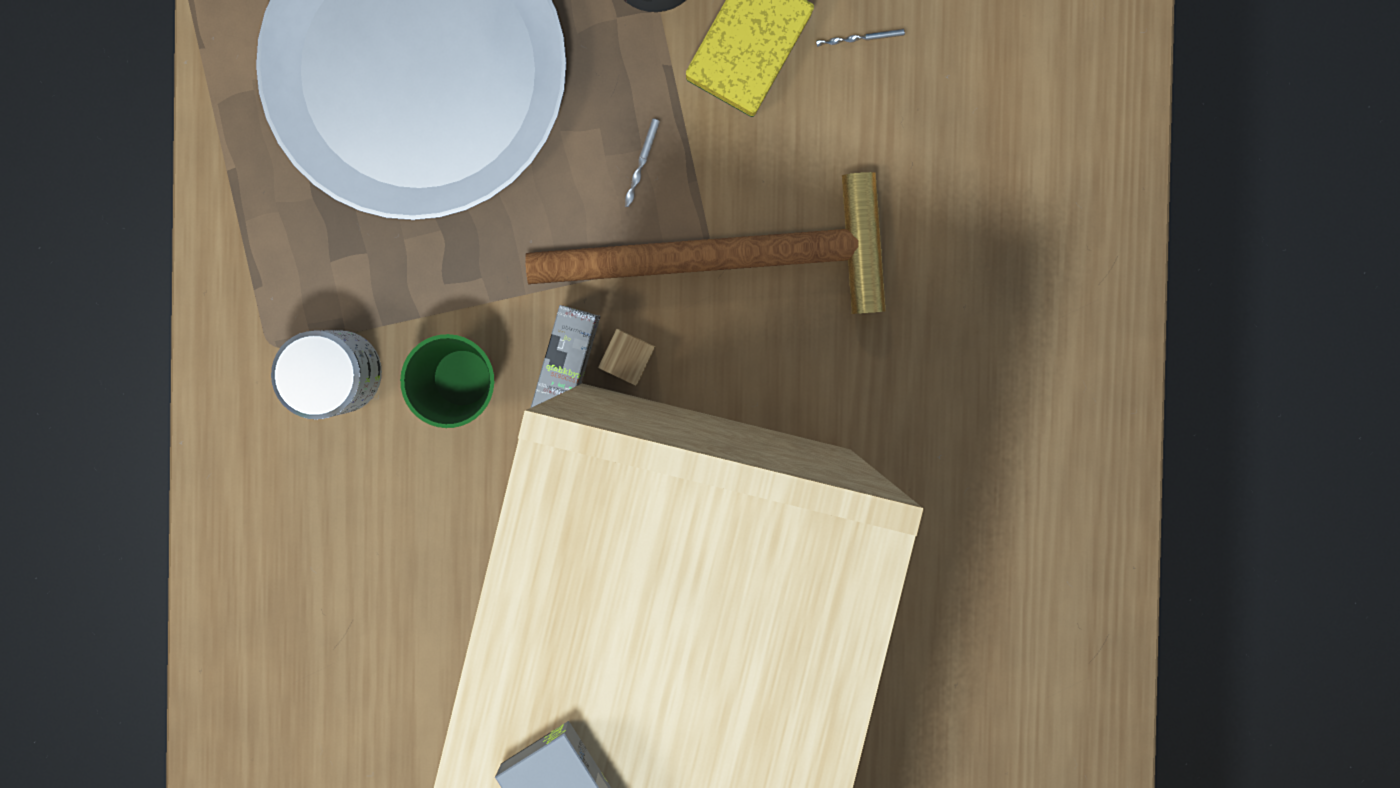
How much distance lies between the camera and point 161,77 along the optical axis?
7.829 ft

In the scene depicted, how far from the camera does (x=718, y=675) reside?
117.8 cm

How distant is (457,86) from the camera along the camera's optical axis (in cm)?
173.1

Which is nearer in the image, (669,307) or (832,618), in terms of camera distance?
(832,618)

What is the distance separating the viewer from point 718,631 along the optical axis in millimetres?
1177

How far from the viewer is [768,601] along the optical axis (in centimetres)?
117.7

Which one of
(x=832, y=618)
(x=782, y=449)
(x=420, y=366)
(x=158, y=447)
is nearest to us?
(x=832, y=618)

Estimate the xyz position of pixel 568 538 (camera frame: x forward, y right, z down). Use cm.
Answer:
(117.6, -7.1, 7.8)

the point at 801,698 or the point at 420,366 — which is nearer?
the point at 801,698

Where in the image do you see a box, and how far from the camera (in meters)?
(566,353), 1.668 meters

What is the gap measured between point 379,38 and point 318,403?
0.31 m

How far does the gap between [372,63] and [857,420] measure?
0.48 metres

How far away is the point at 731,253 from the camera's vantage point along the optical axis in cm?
171.3

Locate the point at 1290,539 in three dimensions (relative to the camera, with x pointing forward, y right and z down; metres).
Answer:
(2.402, 0.651, 0.160)

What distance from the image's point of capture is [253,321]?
1741mm

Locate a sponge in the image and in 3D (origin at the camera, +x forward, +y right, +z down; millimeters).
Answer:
[747, 50], at (1694, 37, -267)

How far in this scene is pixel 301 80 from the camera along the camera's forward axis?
5.676 ft

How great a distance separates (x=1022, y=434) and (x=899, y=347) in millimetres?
121

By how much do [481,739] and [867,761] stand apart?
63.5cm
